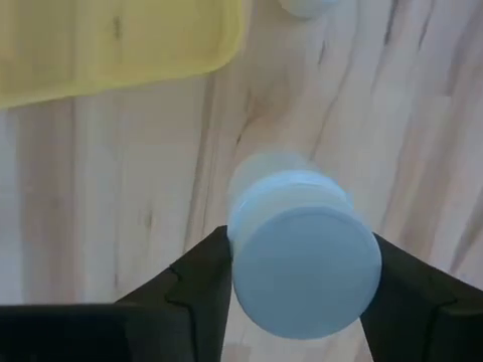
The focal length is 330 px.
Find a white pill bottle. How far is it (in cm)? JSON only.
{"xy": [305, 263], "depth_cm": 7.8}
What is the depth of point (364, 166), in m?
0.213
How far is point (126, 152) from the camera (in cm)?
20.4
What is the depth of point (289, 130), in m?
0.203
